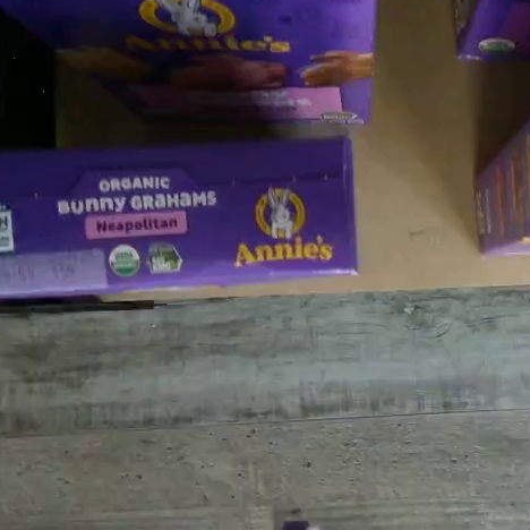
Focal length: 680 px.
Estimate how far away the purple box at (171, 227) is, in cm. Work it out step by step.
Physical size ~ 4.4 cm
Edge pixels: (168, 149), (174, 287)
Size in the image = sqrt((174 - 168)**2 + (287 - 149)**2) = 138 px
Depth = focal length * physical size / size in the image = 680 * 4.4 / 138 = 21.7 cm
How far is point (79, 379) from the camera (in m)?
0.490
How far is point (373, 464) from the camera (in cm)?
48.0
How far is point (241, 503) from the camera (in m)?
0.481
